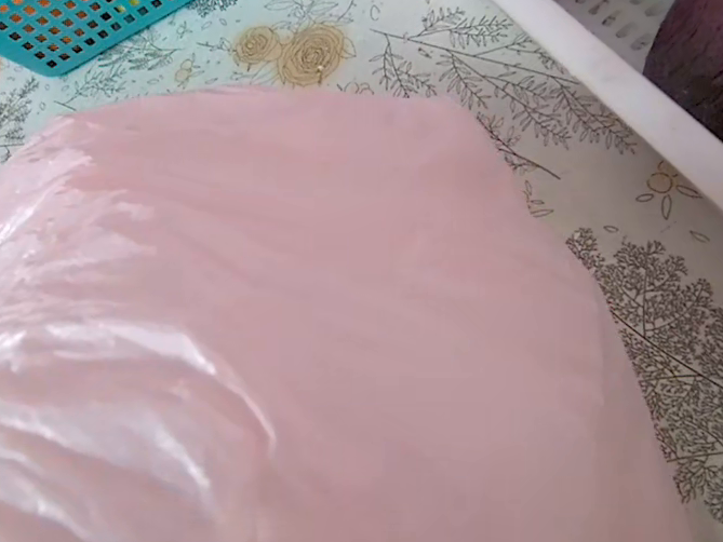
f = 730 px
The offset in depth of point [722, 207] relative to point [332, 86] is -0.181 meters.
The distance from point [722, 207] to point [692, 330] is 0.101 meters.
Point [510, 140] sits 0.375 meters from the camera.
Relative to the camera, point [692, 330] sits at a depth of 0.323 meters.
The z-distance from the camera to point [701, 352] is 0.320 meters.
